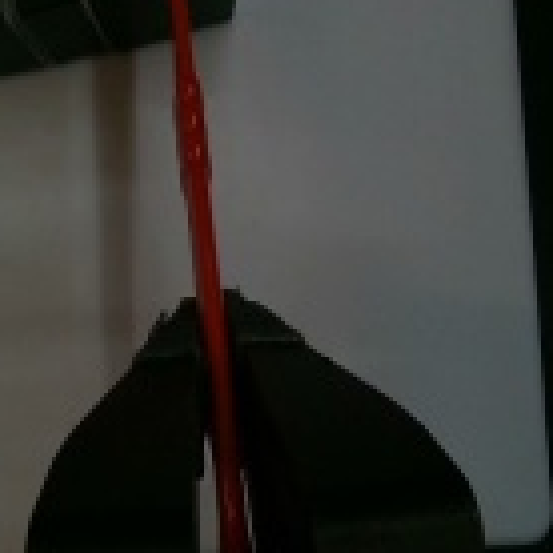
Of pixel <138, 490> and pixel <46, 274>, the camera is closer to pixel <138, 490>.
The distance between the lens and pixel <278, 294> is 214 mm.
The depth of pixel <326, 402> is 97 mm.
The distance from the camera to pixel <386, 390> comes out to 215 mm.
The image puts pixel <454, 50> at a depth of 221 mm.
